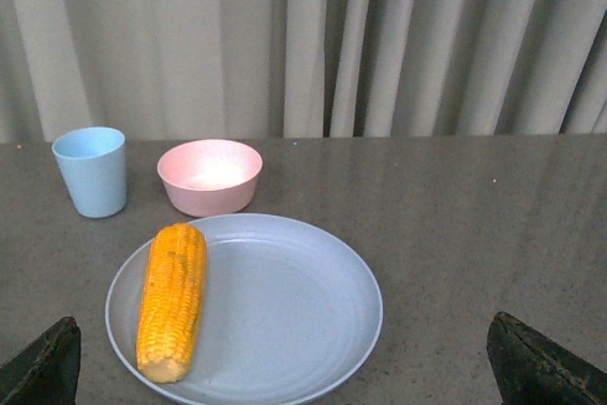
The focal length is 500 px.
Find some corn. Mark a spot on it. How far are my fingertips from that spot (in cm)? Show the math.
Where the fingertips would meet: at (280, 328), depth ≈ 10.0 cm
Corn: at (171, 305), depth ≈ 36.9 cm
Ahead = object depth - fingertip depth = 36.9 - 10.0 = 26.9 cm
Right of the fingertips ≈ -6.0 cm
Down from the fingertips ≈ 4.3 cm
Distance = sqrt(ahead^2 + right^2 + down^2) = sqrt(26.9^2 + (-6.0)^2 + 4.3^2) = 27.9 cm
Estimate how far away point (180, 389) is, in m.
0.352
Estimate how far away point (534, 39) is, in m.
0.662
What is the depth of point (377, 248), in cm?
50.2
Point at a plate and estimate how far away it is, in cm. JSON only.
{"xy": [292, 304], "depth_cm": 42.8}
